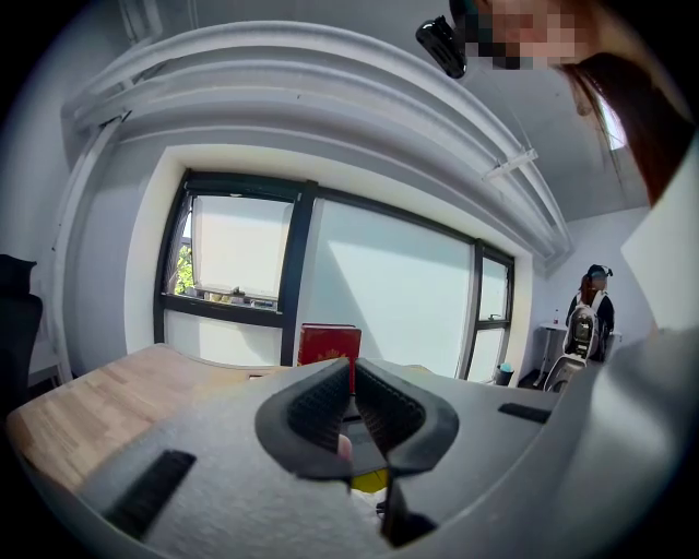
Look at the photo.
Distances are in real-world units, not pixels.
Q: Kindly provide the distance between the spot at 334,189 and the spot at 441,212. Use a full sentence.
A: The straight-line distance between the spot at 334,189 and the spot at 441,212 is 2.6 ft.
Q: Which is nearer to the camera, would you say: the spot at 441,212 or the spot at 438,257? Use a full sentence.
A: Looking at the spot at 441,212 and the spot at 438,257, the camera sits closer to the spot at 441,212.
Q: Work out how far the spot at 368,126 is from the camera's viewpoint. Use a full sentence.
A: The z-distance from the camera to the spot at 368,126 is 2.3 ft.
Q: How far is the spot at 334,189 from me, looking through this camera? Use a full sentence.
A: The range from the camera to the spot at 334,189 is 3.4 ft.
